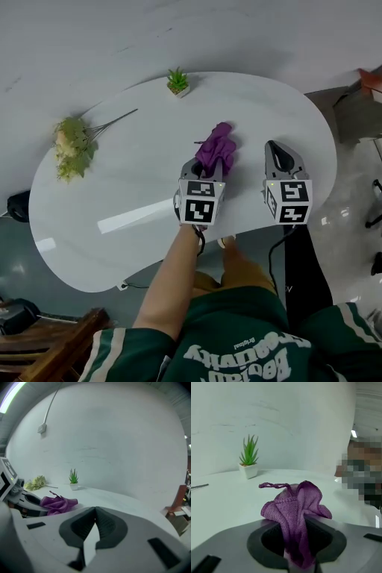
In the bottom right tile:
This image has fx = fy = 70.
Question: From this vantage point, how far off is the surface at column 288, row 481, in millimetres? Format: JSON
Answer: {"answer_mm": 251}

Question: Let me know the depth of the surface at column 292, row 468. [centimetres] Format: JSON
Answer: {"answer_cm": 46.2}

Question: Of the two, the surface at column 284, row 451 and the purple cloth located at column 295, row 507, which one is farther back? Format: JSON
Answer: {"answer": "surface at column 284, row 451"}

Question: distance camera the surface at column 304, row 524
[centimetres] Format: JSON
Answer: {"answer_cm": 8.7}

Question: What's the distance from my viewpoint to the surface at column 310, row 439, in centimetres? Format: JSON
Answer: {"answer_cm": 44.0}

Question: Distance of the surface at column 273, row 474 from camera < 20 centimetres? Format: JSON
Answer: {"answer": false}

